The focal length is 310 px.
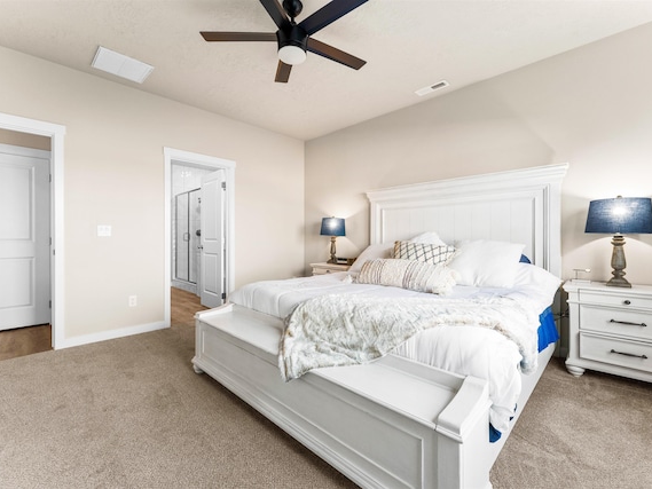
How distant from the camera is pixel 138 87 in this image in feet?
10.9

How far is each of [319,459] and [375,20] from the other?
2812mm

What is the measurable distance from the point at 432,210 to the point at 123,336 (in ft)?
11.7

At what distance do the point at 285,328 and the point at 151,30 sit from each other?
2490mm

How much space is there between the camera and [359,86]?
127 inches

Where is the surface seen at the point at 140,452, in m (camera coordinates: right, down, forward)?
(-0.90, 1.01, 1.50)

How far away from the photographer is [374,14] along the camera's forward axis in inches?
87.0

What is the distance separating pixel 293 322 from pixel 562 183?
260 cm

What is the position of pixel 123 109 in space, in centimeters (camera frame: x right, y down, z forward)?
(-213, -142, 327)

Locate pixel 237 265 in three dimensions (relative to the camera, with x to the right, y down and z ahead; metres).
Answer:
(-1.20, 0.28, 4.21)

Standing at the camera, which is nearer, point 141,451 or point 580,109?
point 141,451

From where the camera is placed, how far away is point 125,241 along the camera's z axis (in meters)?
3.30

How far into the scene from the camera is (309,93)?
3.38 m

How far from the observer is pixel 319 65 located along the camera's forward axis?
286 centimetres

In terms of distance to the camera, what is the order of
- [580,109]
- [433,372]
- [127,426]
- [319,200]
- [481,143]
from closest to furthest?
[433,372], [127,426], [580,109], [481,143], [319,200]

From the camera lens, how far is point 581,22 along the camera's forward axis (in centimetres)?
229

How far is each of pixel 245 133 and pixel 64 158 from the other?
205 cm

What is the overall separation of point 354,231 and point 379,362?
9.77ft

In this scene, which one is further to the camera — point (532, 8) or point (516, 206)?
point (516, 206)

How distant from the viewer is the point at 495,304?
5.61 ft

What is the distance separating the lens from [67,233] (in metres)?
2.94

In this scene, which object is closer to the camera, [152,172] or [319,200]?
[152,172]

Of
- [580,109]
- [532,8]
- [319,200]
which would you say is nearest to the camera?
[532,8]
